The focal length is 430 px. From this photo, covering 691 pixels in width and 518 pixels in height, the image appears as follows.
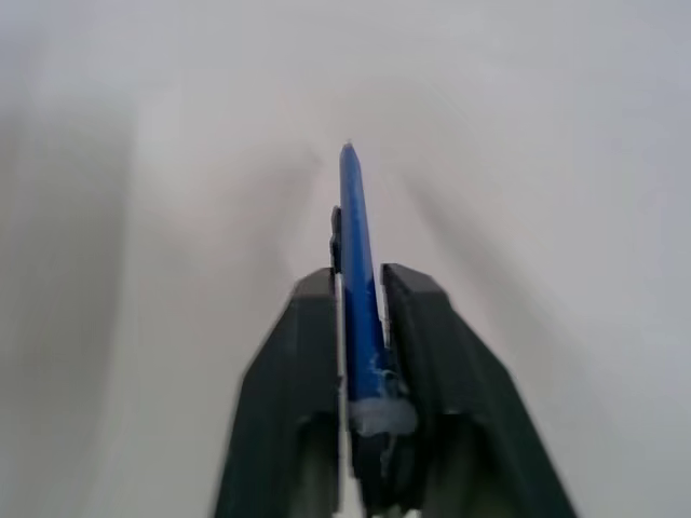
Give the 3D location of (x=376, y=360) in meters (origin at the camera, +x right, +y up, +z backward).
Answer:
(0.006, -0.017, -0.070)

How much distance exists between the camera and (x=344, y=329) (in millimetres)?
76

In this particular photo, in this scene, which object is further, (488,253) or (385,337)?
(488,253)

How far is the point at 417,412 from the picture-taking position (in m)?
0.063

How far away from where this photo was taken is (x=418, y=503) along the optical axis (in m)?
0.065

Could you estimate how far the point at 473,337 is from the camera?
2.68 inches

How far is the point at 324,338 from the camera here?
0.221 feet

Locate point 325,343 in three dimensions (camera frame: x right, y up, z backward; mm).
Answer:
(-2, -13, -67)

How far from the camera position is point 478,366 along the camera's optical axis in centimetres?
6.4

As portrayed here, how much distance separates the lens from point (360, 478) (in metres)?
0.063

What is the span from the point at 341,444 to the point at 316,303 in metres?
0.024

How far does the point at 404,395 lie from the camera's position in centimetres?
6.6

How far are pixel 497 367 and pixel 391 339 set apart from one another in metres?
0.019

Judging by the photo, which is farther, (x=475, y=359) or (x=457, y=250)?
(x=457, y=250)

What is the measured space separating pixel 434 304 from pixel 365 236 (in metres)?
0.029

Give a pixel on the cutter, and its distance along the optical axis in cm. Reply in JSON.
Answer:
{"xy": [355, 227], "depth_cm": 9.9}
